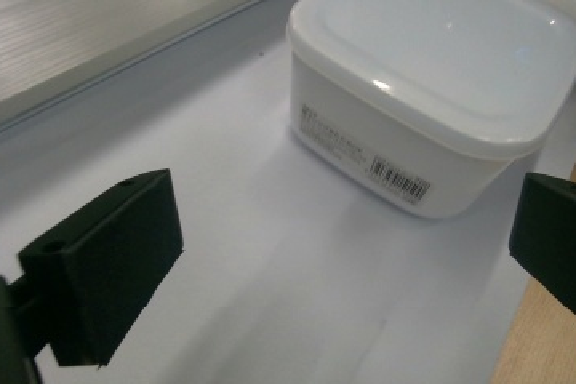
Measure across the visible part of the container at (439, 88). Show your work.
Actual span ≈ 11.4 cm
Opposite edges: (290, 109), (560, 109)
Span in pixels = 560 − 290 = 270 px
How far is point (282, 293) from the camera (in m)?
0.141
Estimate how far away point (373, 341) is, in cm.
13.5
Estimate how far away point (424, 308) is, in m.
0.146
